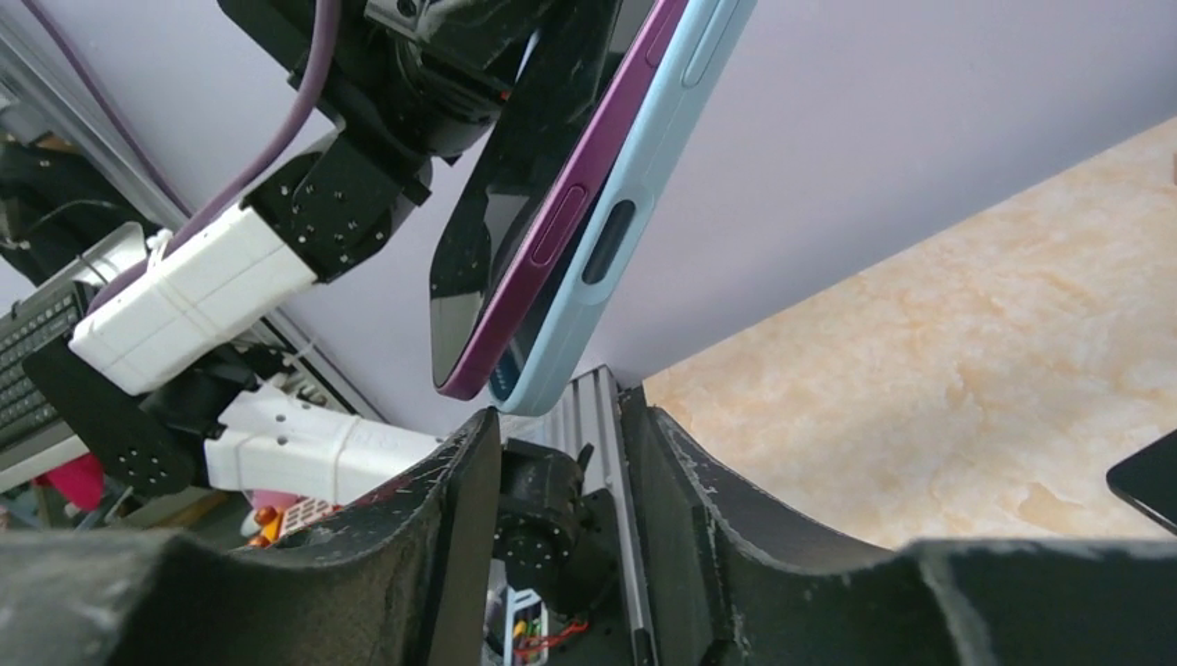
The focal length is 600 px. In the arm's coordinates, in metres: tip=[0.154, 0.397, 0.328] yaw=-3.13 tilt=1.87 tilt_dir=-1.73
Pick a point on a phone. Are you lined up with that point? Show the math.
Phone: at (565, 121)
Spot straight below the gripper: (572, 419)
Offset right in the image: about 0.032 m
Offset up in the image: about 0.009 m
Image right, in the arm's axes = (cos(yaw), sin(yaw)) = (cos(-3.13), sin(-3.13)) = (-1.000, -0.012)
Image up, in the arm's axes = (-sin(yaw), cos(yaw)) = (0.012, -1.000)
Move = offset right * image right + offset up * image up = 0.032 * (-1.000, -0.012) + 0.009 * (0.012, -1.000) = (-0.032, -0.009) m
New position = tip + move = (0.154, 0.397) + (-0.032, -0.009) = (0.122, 0.388) m
Length of the move = sqrt((-0.032)^2 + (-0.009)^2) = 0.033 m
Lined up (within 0.02 m)? 0.033 >= 0.02, so no
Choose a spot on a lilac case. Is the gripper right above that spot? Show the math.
Lilac case: at (582, 176)
Spot straight below the gripper: (572, 419)
Offset right in the image: about 0.033 m
Offset up in the image: about -0.011 m (measured parallel to the ground, though from here the point appears above the landing spot)
Image right, in the arm's axes = (cos(yaw), sin(yaw)) = (cos(-3.13), sin(-3.13)) = (-1.000, -0.012)
Image up, in the arm's axes = (-sin(yaw), cos(yaw)) = (0.012, -1.000)
Move = offset right * image right + offset up * image up = 0.033 * (-1.000, -0.012) + (-0.011) * (0.012, -1.000) = (-0.033, 0.011) m
New position = tip + move = (0.154, 0.397) + (-0.033, 0.011) = (0.121, 0.408) m
Length of the move = sqrt((-0.033)^2 + 0.011^2) = 0.035 m
Lined up (within 0.02 m)? 0.035 >= 0.02, so no
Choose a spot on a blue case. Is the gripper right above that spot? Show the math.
Blue case: at (525, 387)
Spot straight below the gripper: (572, 419)
Offset right in the image: about 0.000 m
Offset up in the image: about -0.011 m (measured parallel to the ground, though from here the point appears above the landing spot)
Image right, in the arm's axes = (cos(yaw), sin(yaw)) = (cos(-3.13), sin(-3.13)) = (-1.000, -0.012)
Image up, in the arm's axes = (-sin(yaw), cos(yaw)) = (0.012, -1.000)
Move = offset right * image right + offset up * image up = 0.000 * (-1.000, -0.012) + (-0.011) * (0.012, -1.000) = (0.000, 0.011) m
New position = tip + move = (0.154, 0.397) + (0.000, 0.011) = (0.154, 0.408) m
Length of the move = sqrt(0.000^2 + 0.011^2) = 0.011 m
Lined up (within 0.02 m)? 0.011 < 0.02, so yes
